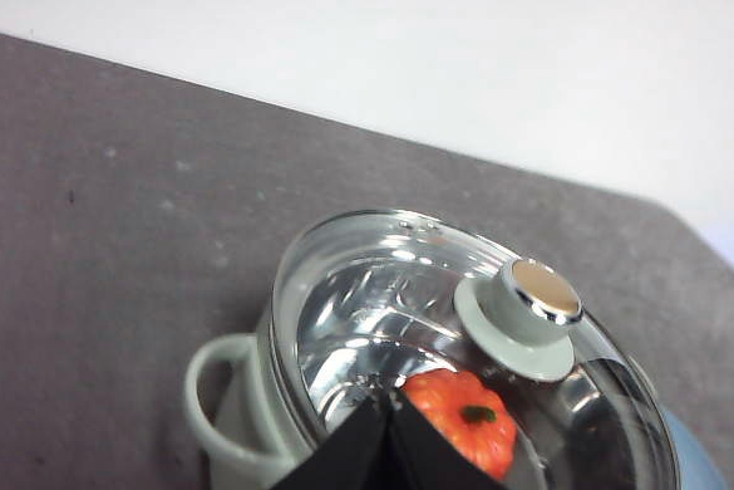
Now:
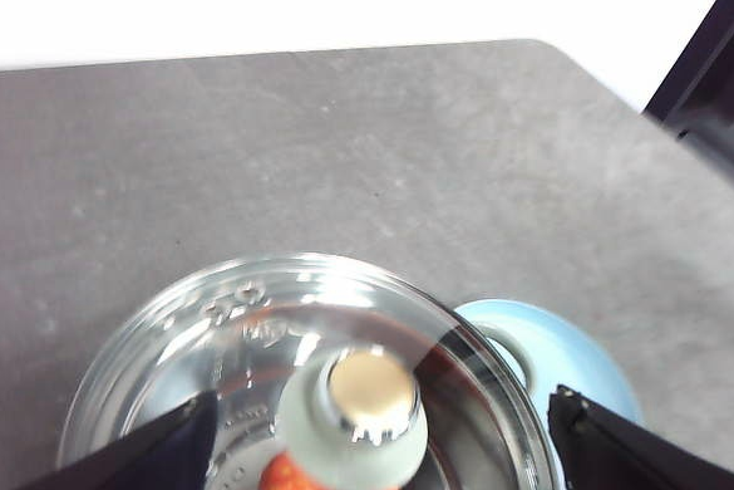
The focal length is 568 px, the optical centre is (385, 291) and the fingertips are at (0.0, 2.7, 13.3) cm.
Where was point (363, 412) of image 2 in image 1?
[536, 297]
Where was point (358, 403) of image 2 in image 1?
[534, 290]
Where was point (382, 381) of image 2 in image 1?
[552, 285]
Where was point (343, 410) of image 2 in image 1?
[522, 289]
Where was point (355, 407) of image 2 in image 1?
[531, 292]
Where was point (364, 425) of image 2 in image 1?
[538, 303]
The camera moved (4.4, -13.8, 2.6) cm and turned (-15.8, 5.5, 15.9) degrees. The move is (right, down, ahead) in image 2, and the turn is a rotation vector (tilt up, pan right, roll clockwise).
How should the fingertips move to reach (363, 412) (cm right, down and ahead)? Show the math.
Same point in image 1: (536, 297)
Lens distortion: small
Without the rotation = (536, 297) rotated by (15.8, -5.5, -15.9) degrees = (458, 104)
Shift in y = 104 - 412 = -308 px
Pixels from centre = 104 - 291 = -187 px
Depth = (focal length * move down - pixels from centre * move ahead) / shift = (568 * (-13.8) - (-187) * 2.6) / (-308) = (-7838.4 - (-486.2)) / (-308) = -7352.2 / (-308) = 23.9 cm
Right of the camera = (x - centre x) * depth / focal length = (363 - 385) * 23.9 / 568 = -0.9 cm
Down from the camera = (y - centre y) * depth / focal length = (412 - 291) * 23.9 / 568 = 5.1 cm
From the fingertips = (right, down, depth) - fingertips = (-0.9, 5.1, 23.9) - (0.0, 2.7, 13.3) = (-0.9, 2.4, 10.6) cm
Would the fingertips close on that exact spot? no
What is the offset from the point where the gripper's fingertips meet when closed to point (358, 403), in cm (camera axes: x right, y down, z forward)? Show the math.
Same point in image 1: (534, 290)
Lens distortion: small
Without the rotation = (534, 290) rotated by (15.8, -5.5, -15.9) degrees = (455, 98)
Shift in y = 98 - 403 = -305 px
Pixels from centre = 98 - 291 = -193 px
Depth = (focal length * move down - pixels from centre * move ahead) / shift = (568 * (-13.8) - (-193) * 2.6) / (-305) = (-7838.4 - (-501.8)) / (-305) = -7336.6 / (-305) = 24.1 cm
Right of the camera = (x - centre x) * depth / focal length = (358 - 385) * 24.1 / 568 = -1.1 cm
Down from the camera = (y - centre y) * depth / focal length = (403 - 291) * 24.1 / 568 = 4.8 cm
From the fingertips = (right, down, depth) - fingertips = (-1.1, 4.8, 24.1) - (0.0, 2.7, 13.3) = (-1.1, 2.1, 10.8) cm
Would the fingertips close on that exact spot? no
